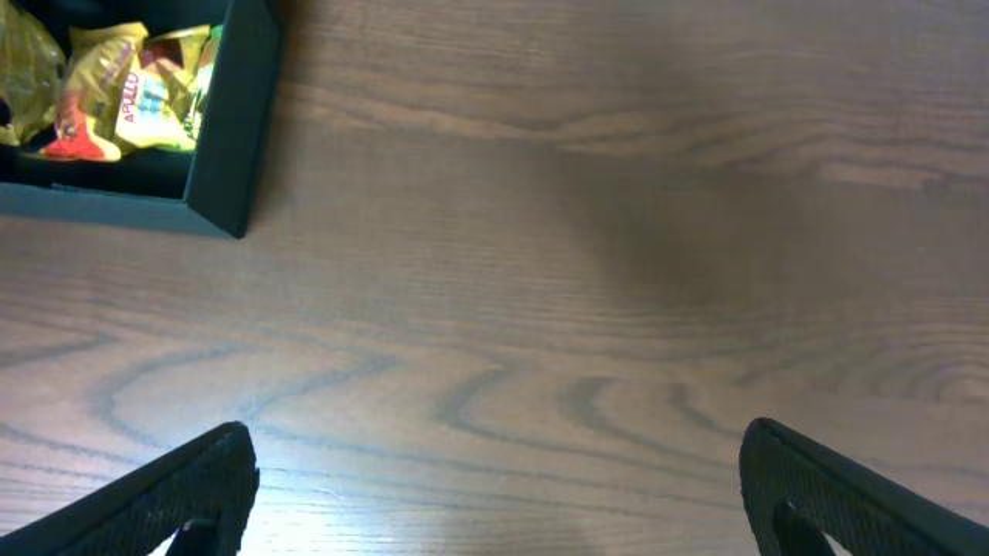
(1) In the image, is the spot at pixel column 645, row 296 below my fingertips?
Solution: no
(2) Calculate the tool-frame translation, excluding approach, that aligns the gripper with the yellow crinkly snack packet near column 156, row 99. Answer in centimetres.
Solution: left 23.2 and up 4.0
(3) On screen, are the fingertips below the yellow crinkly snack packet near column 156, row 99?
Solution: yes
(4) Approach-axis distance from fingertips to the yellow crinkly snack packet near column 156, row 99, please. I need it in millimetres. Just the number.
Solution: 289
